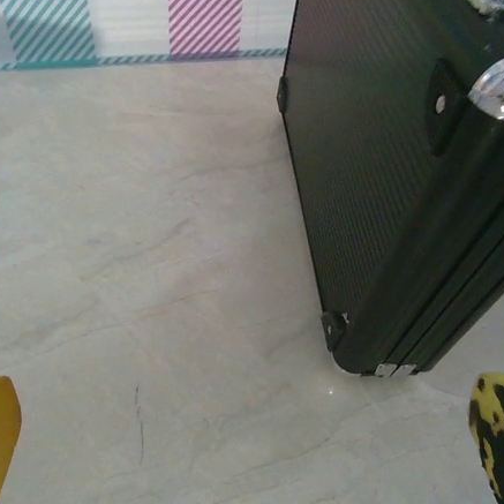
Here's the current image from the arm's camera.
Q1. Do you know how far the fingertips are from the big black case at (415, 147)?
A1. roughly 0.124 metres

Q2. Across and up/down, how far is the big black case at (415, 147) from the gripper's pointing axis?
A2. right by 0.067 metres / up by 0.024 metres

